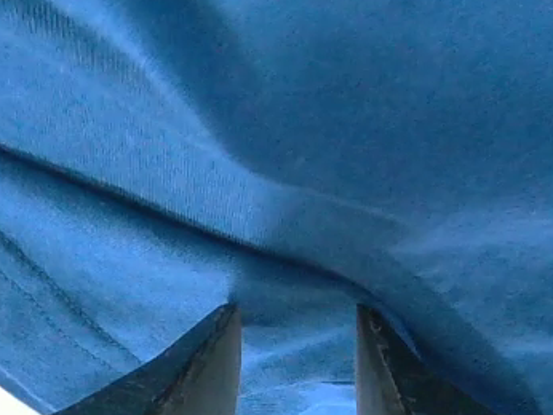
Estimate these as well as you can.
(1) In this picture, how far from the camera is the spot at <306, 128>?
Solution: 102 mm
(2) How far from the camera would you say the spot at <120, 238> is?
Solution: 138 mm
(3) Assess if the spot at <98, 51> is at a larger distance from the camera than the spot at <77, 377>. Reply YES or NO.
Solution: NO
